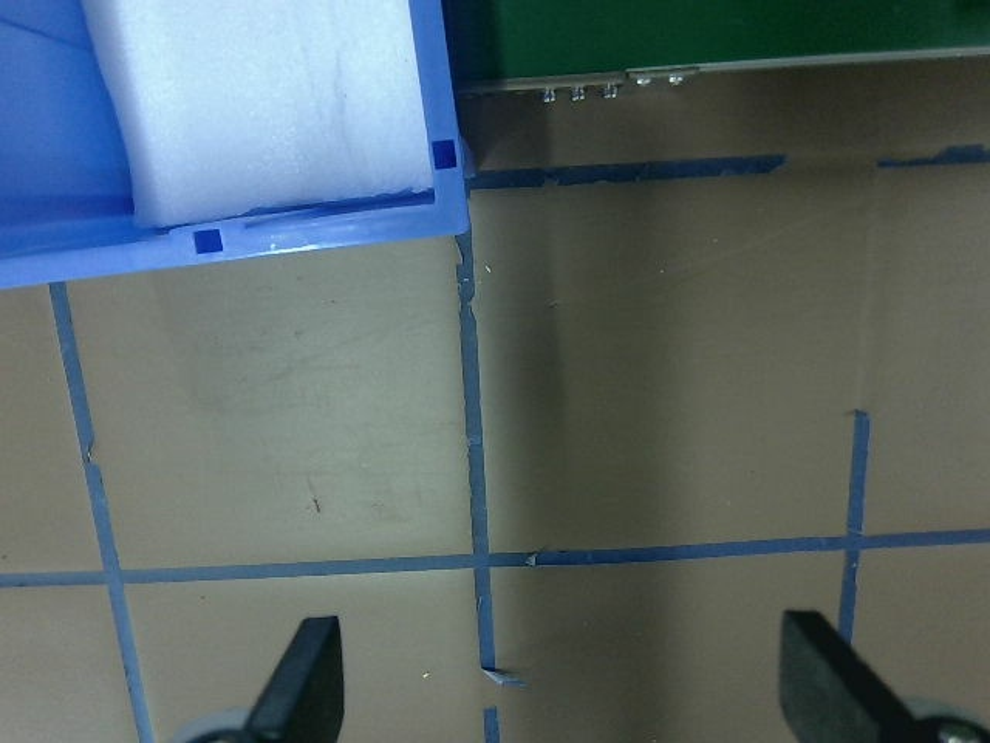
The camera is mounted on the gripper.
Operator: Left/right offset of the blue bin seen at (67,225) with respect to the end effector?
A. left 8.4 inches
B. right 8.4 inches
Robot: A. left 8.4 inches
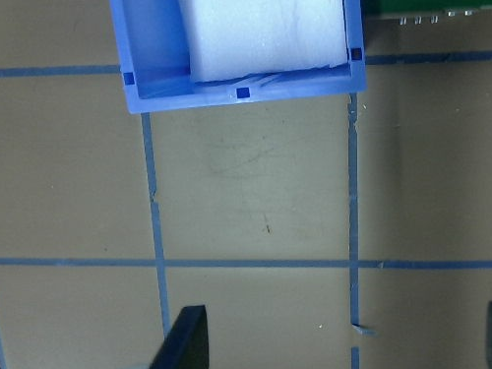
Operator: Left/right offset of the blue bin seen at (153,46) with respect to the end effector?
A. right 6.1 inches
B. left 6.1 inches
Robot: B. left 6.1 inches
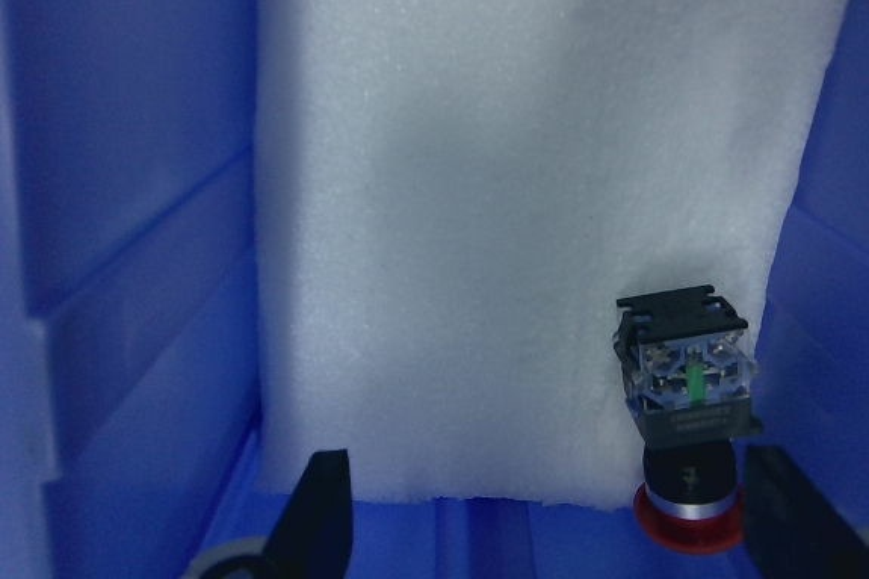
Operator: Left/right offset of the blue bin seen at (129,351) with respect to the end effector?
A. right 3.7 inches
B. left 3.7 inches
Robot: B. left 3.7 inches
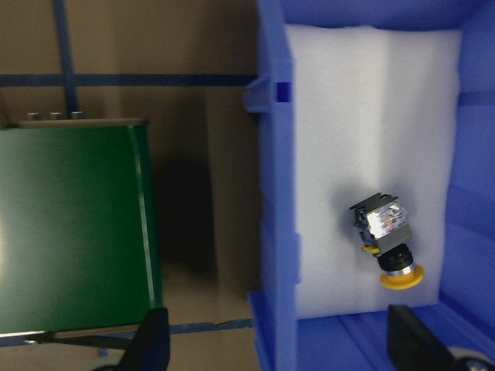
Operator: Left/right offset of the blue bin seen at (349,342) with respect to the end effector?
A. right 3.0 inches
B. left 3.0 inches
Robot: A. right 3.0 inches
